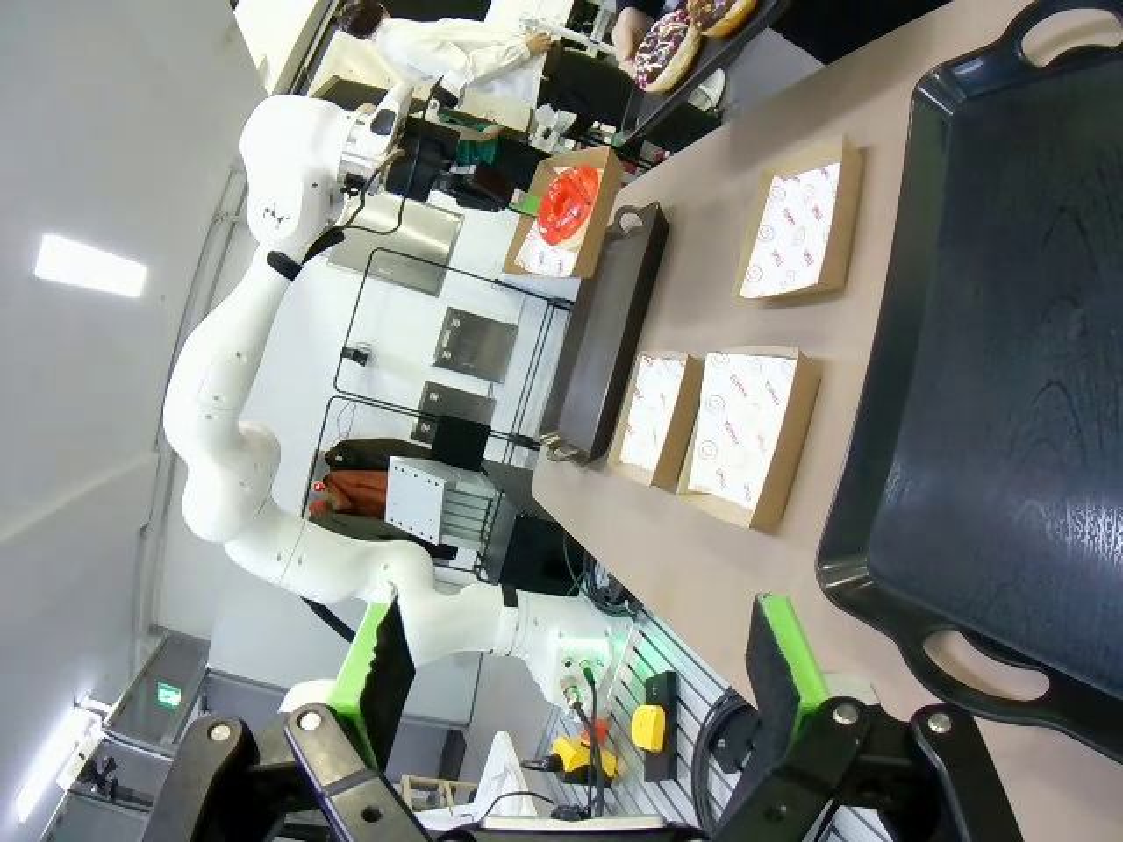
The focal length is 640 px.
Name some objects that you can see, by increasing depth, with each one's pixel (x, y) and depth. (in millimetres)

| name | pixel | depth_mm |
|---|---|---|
| large black tray | [979, 493] | 301 |
| cardboard box | [802, 214] | 505 |
| cardboard box | [741, 462] | 533 |
| cardboard box | [604, 160] | 591 |
| cardboard box | [650, 444] | 704 |
| yellow emergency stop pendant | [648, 721] | 780 |
| narrow black tray | [607, 316] | 987 |
| ceiling light | [60, 258] | 1828 |
| green exit sign | [169, 697] | 3209 |
| brown jacket | [353, 492] | 3713 |
| dark jacket | [351, 453] | 3719 |
| dark jacket | [346, 525] | 3720 |

